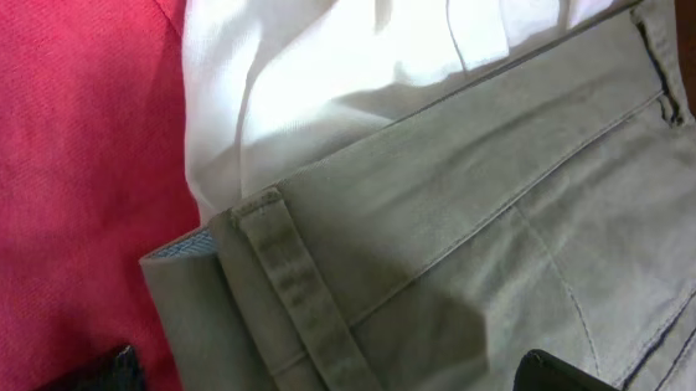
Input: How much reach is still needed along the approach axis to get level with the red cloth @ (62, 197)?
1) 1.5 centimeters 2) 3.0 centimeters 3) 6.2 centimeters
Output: 1
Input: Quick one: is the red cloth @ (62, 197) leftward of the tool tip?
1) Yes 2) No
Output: 1
